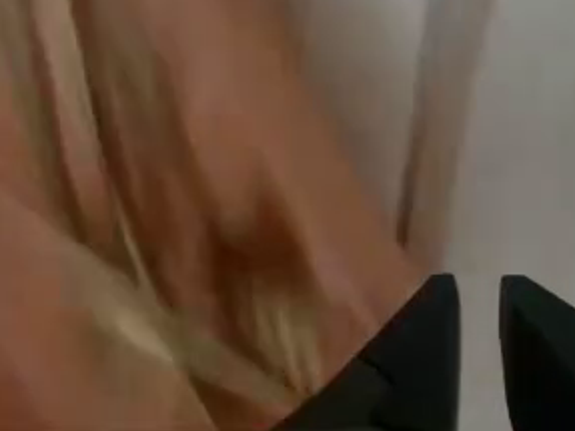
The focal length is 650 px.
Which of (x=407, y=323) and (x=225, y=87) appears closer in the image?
(x=407, y=323)

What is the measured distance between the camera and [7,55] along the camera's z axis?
6.66 inches

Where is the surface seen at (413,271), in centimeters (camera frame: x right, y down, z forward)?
(3.1, 1.4, 15.8)

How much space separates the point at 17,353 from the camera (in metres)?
0.203

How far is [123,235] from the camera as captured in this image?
182 mm

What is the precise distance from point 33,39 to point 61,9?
0.011 m

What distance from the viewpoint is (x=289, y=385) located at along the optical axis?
0.183 metres

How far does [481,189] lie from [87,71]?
0.097m

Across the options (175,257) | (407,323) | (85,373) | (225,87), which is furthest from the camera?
(85,373)

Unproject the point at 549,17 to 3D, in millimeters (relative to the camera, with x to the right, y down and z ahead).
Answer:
(54, -41, 126)

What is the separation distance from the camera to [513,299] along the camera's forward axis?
0.306ft

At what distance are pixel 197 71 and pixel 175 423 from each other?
0.102 metres

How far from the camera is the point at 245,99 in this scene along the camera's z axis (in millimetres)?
154

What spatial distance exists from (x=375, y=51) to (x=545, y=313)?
0.249 feet

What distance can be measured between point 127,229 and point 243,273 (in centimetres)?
3.2

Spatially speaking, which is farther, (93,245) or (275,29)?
(93,245)

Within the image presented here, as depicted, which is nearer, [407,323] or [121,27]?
[407,323]

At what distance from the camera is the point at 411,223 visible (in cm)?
15.3

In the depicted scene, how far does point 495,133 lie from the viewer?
13.9 cm

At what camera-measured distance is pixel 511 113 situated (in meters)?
0.136

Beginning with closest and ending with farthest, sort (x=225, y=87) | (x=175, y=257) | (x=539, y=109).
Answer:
(x=539, y=109)
(x=225, y=87)
(x=175, y=257)

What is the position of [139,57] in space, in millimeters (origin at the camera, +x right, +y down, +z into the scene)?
(-33, -37, 159)

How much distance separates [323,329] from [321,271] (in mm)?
17
